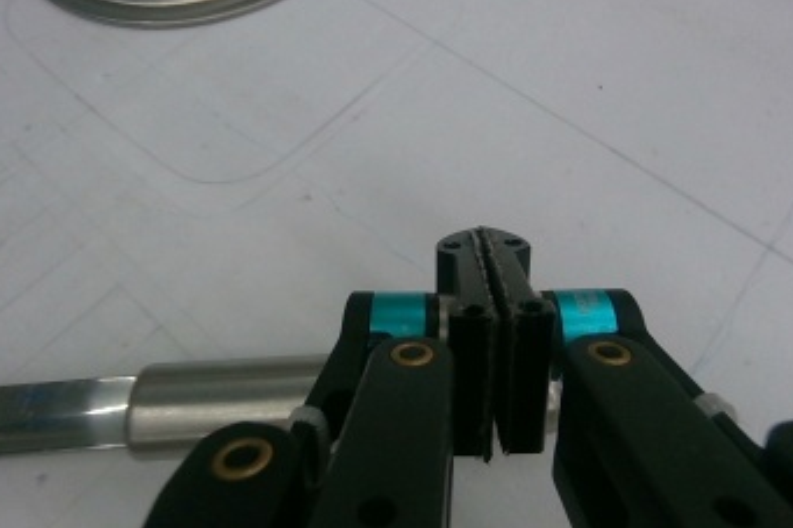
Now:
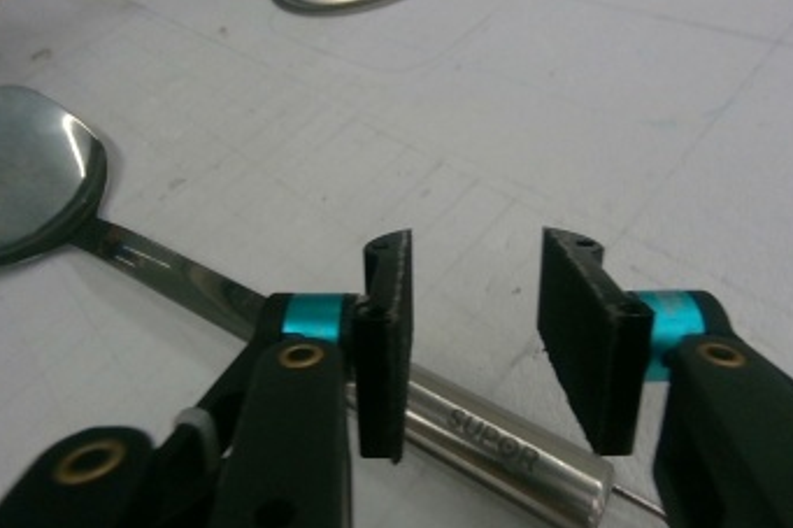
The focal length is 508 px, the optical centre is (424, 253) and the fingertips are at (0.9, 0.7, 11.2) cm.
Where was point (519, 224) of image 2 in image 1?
out of view
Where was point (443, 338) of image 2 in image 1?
out of view
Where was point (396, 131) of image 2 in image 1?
[187, 328]
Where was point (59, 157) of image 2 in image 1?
out of view
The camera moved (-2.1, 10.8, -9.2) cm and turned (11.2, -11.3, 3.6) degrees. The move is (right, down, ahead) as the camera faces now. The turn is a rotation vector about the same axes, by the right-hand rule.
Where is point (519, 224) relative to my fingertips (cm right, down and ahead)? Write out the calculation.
In image 1: out of view, so can't triangulate
Estimated depth: about 18.6 cm
Right of the camera = (x - centre x) * depth / focal length = (519 - 424) * 18.6 / 508 = 3.5 cm
Down from the camera = (y - centre y) * depth / focal length = (224 - 253) * 18.6 / 508 = -1.1 cm
Offset = (right, down, depth) - fingertips = (3.5, -1.1, 18.6) - (0.9, 0.7, 11.2) = (2.6, -1.8, 7.4) cm
Between the fingers? no
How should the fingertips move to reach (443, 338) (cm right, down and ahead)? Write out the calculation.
In image 1: out of view, so can't triangulate
Estimated depth: about 16.4 cm
Right of the camera = (x - centre x) * depth / focal length = (443 - 424) * 16.4 / 508 = 0.6 cm
Down from the camera = (y - centre y) * depth / focal length = (338 - 253) * 16.4 / 508 = 2.7 cm
Offset = (right, down, depth) - fingertips = (0.6, 2.7, 16.4) - (0.9, 0.7, 11.2) = (-0.3, 2.0, 5.2) cm
Between the fingers? no
